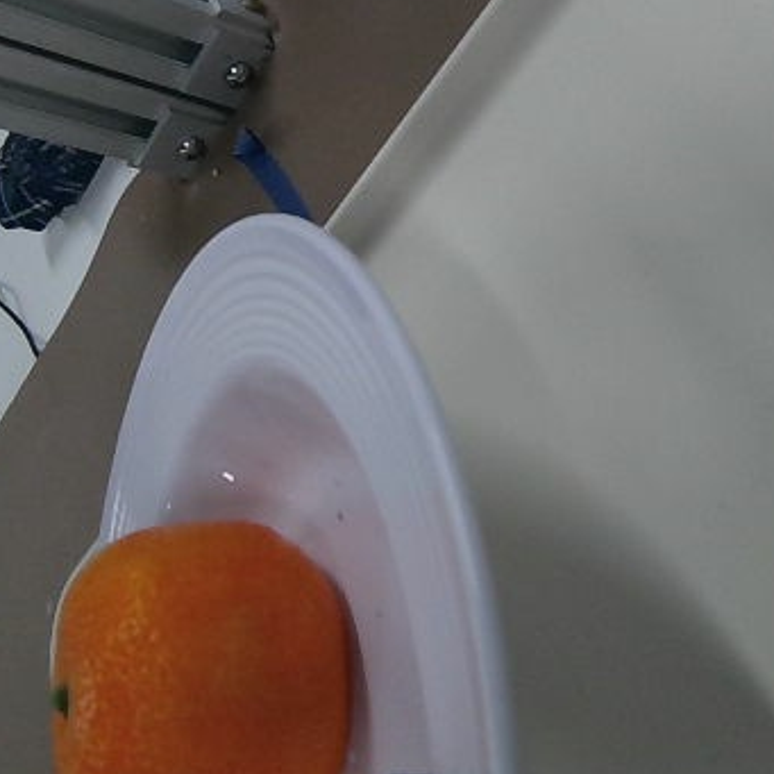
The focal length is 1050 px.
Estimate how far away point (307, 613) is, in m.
0.203
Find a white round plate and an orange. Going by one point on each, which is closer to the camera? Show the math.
White round plate: pixel (284, 409), depth ≈ 21.4 cm
Orange: pixel (203, 657), depth ≈ 19.1 cm
Compare the depths: 19.1 < 21.4
Answer: orange
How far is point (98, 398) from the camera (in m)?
0.411
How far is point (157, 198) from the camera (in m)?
0.403
